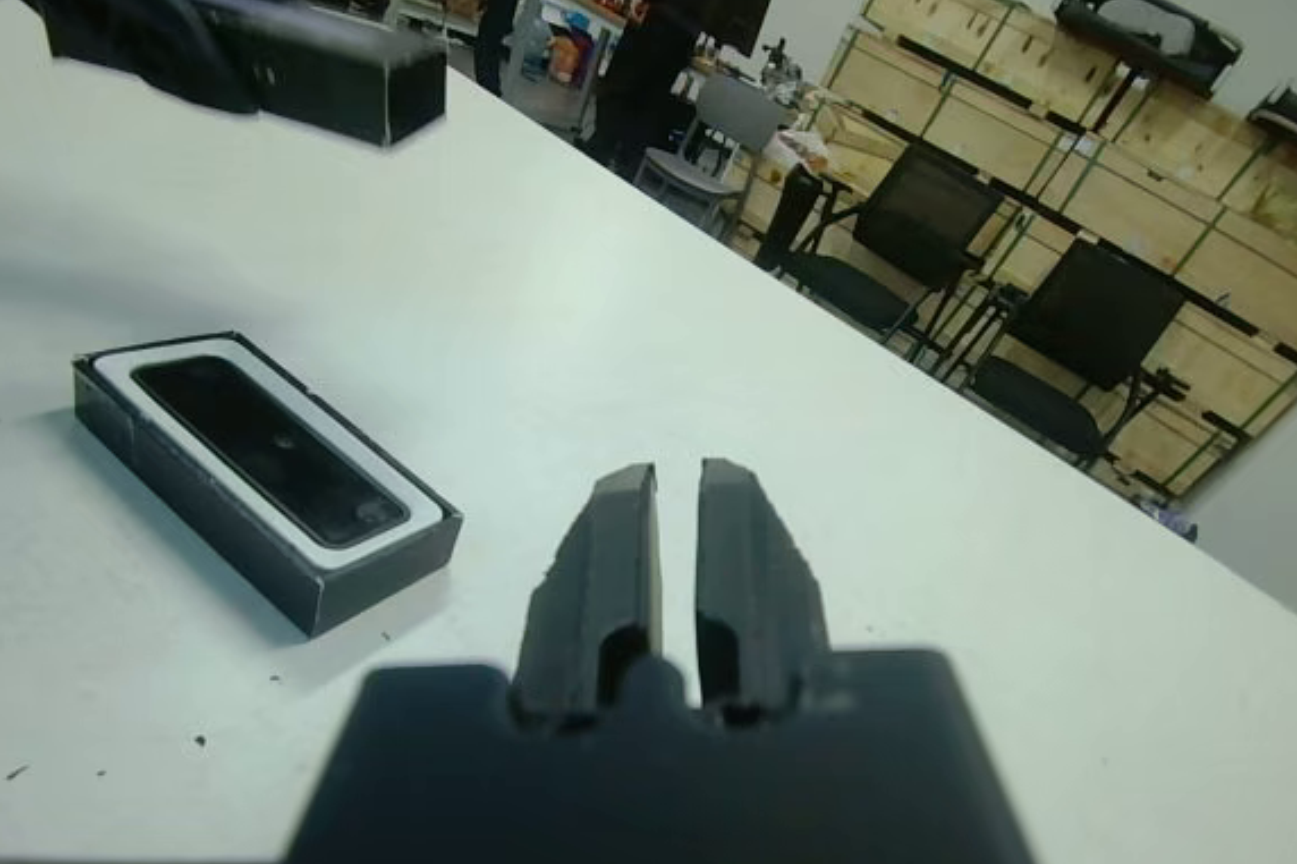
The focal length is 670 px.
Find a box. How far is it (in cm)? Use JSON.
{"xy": [223, 543], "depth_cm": 17.8}
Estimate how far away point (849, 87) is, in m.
3.119
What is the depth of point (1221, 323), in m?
2.489
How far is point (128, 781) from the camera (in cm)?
13.4
